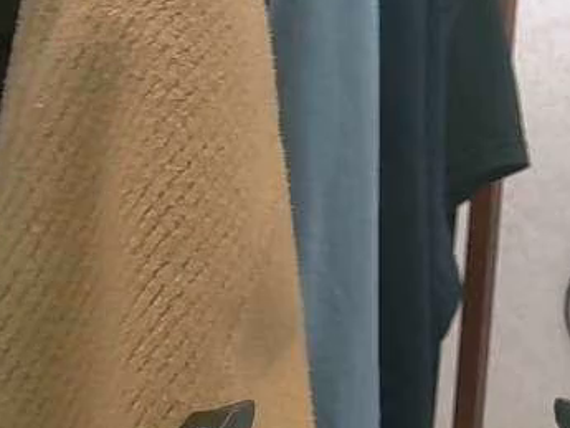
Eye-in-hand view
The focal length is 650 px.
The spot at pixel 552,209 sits 1.60 m from the camera.
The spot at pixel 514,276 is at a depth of 1.65 m.
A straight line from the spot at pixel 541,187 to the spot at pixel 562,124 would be 0.17 m long.
